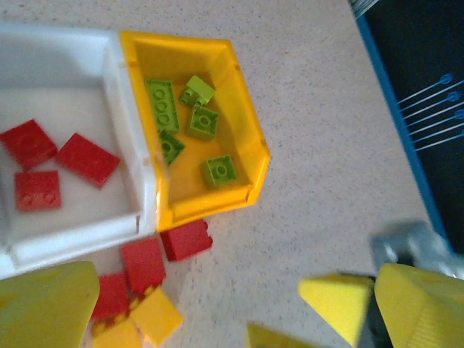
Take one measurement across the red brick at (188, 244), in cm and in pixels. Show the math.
Actual size ~ 2.9 cm
Edge pixels: (182, 226), (192, 255)
Size in the image = sqrt((192 - 182)**2 + (255 - 226)**2) = 31 px
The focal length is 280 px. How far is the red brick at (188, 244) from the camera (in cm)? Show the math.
Depth = focal length * actual size / size in the image = 280 * 2.9 / 31 = 26.2 cm
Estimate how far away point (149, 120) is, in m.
0.238
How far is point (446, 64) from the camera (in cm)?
53.6
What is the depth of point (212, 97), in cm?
34.6
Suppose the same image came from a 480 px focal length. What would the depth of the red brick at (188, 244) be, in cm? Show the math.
Depth = focal length * actual size / size in the image = 480 * 2.9 / 31 = 44.9 cm
